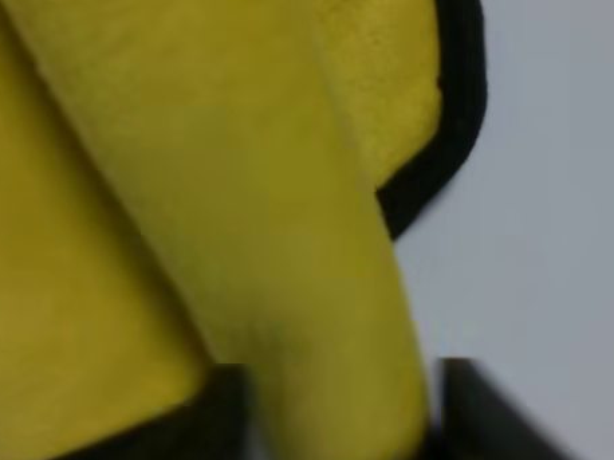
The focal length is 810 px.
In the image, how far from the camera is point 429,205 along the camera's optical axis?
0.19m

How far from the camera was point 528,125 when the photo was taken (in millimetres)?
201

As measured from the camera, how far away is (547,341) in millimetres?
207

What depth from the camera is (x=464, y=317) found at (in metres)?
0.20

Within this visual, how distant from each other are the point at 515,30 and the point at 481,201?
43 mm

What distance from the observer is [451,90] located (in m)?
0.18

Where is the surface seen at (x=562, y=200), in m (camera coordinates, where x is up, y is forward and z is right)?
(0.007, 0.205, 0.064)

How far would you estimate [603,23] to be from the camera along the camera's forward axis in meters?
0.20

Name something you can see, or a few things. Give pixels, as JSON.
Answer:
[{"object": "towel", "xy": [220, 187]}]

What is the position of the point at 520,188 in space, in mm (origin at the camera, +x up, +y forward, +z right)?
(10, 202, 53)

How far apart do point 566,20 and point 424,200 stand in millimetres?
62

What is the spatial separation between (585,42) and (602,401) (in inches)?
3.63

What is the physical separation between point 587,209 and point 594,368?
1.61 inches

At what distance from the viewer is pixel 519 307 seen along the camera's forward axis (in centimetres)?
20.4

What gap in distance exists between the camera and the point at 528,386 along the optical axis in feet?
0.68
